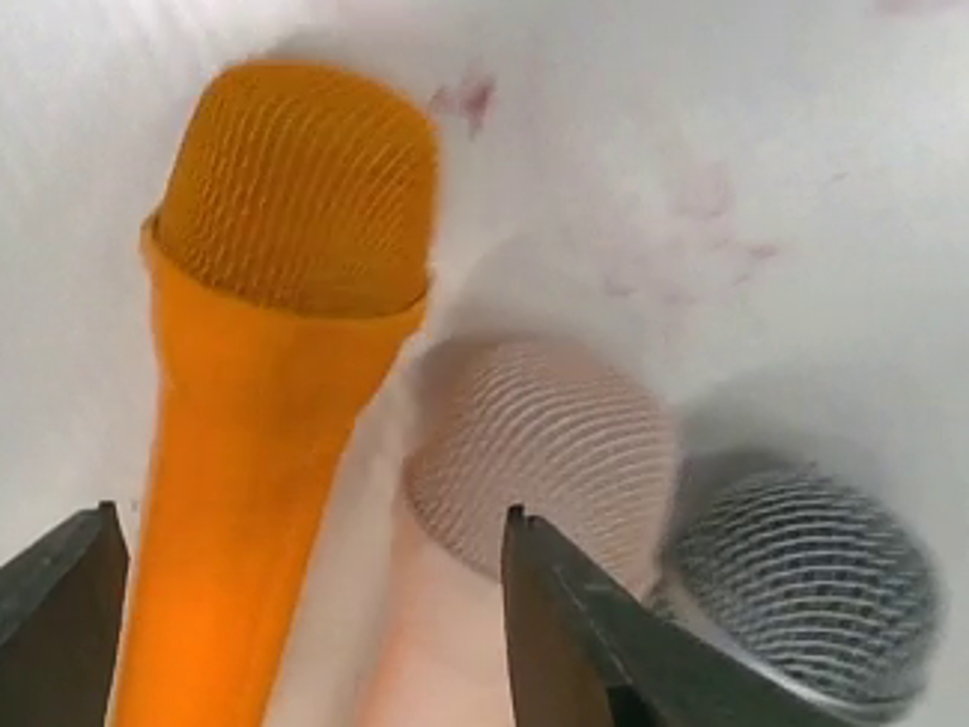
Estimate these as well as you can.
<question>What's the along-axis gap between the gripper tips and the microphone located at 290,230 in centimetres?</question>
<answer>5.4</answer>
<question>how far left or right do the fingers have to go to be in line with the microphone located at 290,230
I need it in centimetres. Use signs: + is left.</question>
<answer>+0.5</answer>
